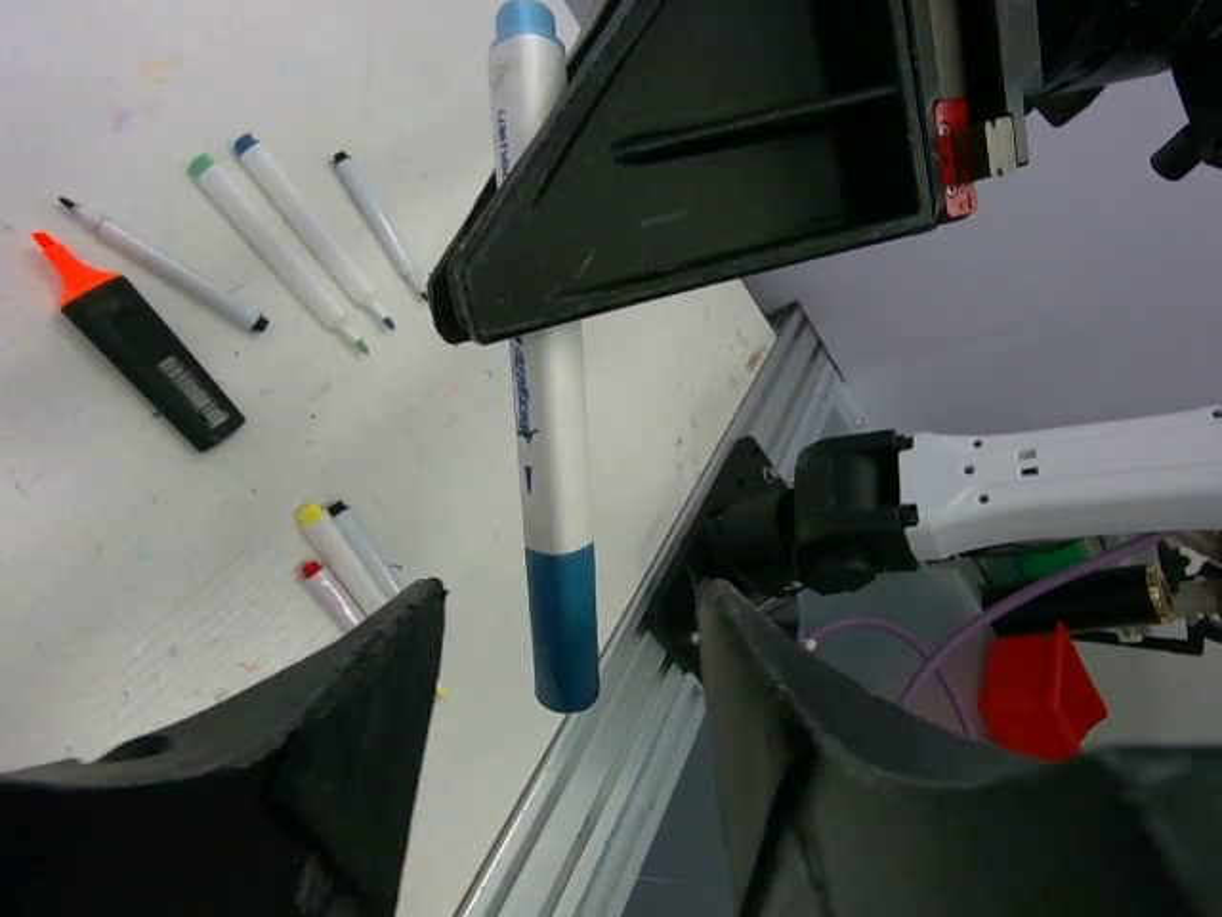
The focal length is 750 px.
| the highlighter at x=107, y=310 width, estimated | 2.6 cm |
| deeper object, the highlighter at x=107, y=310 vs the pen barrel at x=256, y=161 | the pen barrel |
